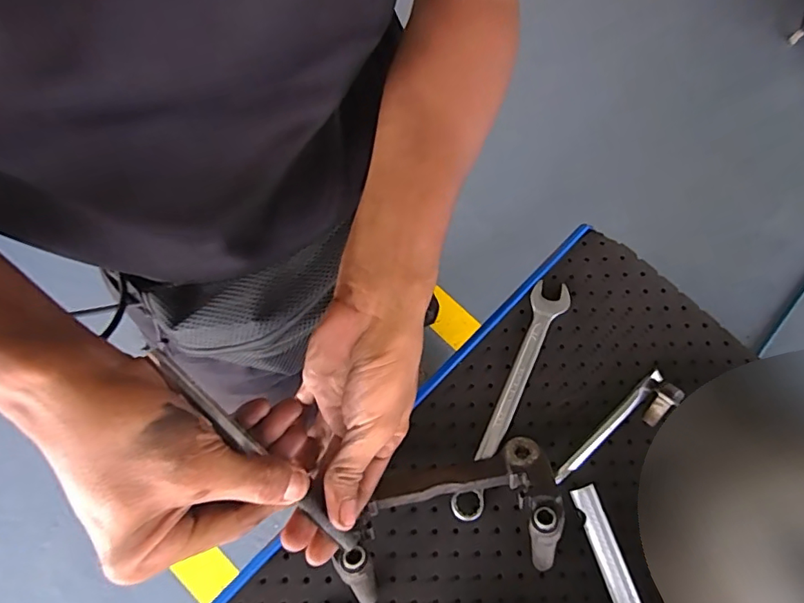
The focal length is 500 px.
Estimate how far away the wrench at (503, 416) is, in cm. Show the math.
Edge pixels: (561, 285), (470, 521)
Physical size across the line of sight ≈ 20.9 cm
Apparent size = √((561 − 470)² + (521 − 285)²) = 253 px
Depth = focal length × physical size / apparent size = 500 × 20.9 / 253 = 41.3 cm
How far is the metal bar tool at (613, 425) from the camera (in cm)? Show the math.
Edge pixels: (660, 373), (555, 479)
Physical size across the line of sight ≈ 12.1 cm
Apparent size = √((660 − 555)² + (479 − 373)²) = 149 px
Depth = focal length × physical size / apparent size = 500 × 12.1 / 149 = 40.6 cm
